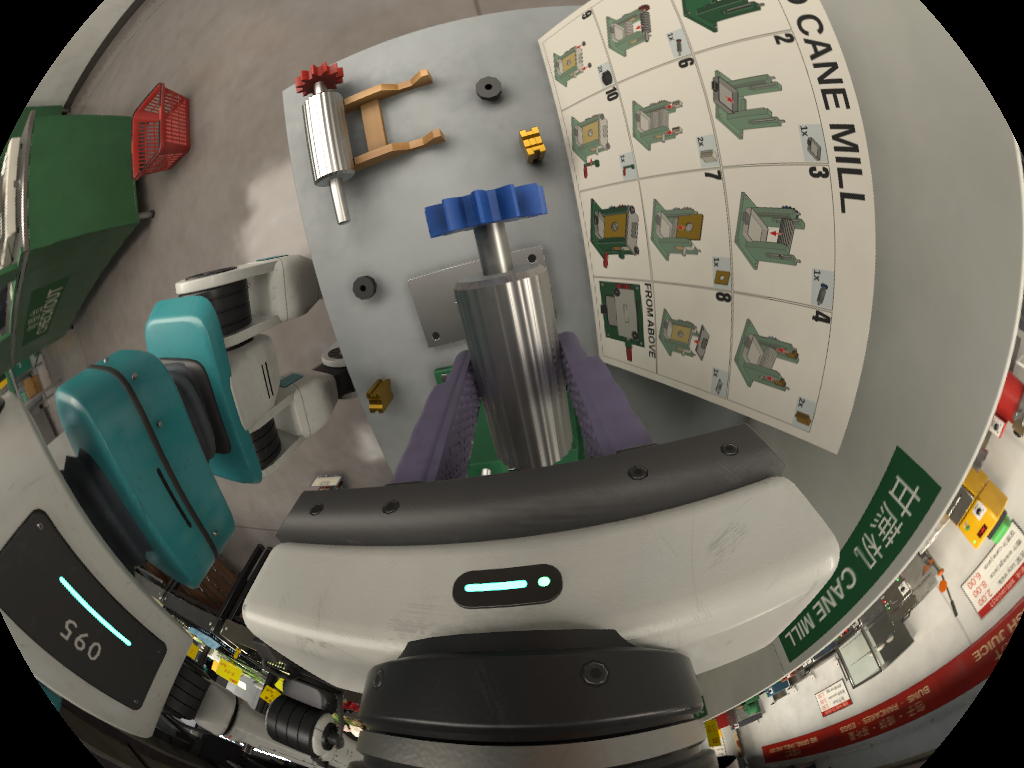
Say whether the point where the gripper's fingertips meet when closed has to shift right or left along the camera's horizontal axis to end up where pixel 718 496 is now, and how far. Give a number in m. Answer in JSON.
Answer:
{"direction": "right", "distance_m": 0.038}

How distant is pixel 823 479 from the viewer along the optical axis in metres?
0.280

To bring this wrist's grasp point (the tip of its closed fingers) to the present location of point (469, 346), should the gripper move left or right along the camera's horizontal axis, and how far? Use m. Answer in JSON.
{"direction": "left", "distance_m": 0.026}

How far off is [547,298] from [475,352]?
4.5cm

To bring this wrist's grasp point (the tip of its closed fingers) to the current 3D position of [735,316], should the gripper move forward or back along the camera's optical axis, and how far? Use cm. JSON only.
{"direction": "forward", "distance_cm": 2.5}

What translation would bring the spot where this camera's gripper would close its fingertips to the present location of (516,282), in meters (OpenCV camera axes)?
(-0.002, -0.031, -0.059)

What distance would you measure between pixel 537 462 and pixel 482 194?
143mm

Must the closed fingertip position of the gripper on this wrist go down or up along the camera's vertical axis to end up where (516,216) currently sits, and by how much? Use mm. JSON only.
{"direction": "up", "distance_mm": 56}

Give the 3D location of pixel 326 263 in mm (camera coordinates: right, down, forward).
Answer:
(-241, -157, 374)

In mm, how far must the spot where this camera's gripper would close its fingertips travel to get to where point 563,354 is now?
41

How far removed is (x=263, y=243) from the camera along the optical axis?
41.22 inches

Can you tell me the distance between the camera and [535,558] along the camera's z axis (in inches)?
2.16

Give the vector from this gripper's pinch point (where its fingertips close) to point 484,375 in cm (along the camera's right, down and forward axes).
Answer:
(-1.8, 1.1, -3.2)

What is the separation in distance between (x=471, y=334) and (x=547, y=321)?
3.8 cm

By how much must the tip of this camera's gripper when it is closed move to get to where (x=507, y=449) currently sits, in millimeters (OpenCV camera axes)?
(-7, 53, -15)

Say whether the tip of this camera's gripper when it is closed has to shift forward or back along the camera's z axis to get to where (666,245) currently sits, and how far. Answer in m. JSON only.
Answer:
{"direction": "forward", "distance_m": 0.059}

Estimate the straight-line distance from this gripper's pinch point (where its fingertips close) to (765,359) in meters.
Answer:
0.201

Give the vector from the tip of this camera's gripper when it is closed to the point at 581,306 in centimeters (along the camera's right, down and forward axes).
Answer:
(8.1, -7.9, 19.1)

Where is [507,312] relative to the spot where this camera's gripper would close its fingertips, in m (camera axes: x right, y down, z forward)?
(-0.006, -0.018, -0.055)

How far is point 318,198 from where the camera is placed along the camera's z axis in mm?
336
